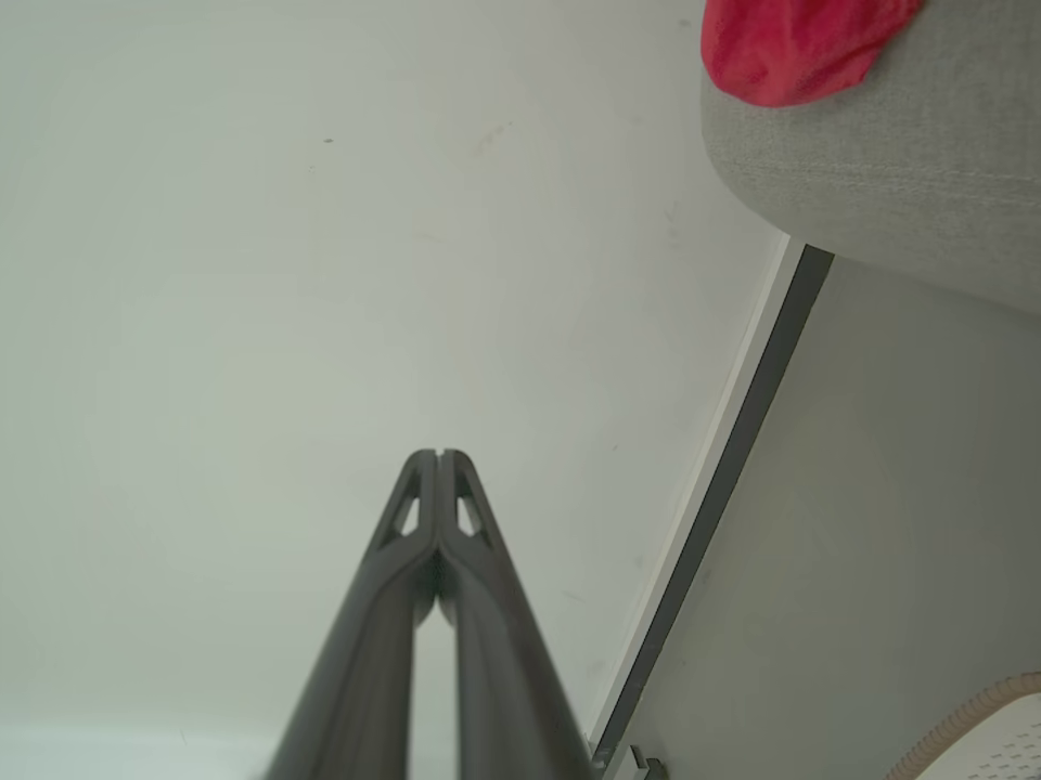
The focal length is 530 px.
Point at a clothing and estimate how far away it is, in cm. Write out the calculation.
Position in the image: (794, 49)
Edge pixels: (702, 54), (878, 54)
Size in the image = 878 - 702 = 176 px
True size ≈ 6.4 cm
Distance = focal length × true size / size in the image = 530 × 6.4 / 176 = 19.3 cm
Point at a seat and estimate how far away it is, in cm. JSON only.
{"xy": [946, 173], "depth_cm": 17.9}
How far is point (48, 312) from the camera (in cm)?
60.7
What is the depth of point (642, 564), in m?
0.83
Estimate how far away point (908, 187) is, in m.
0.20
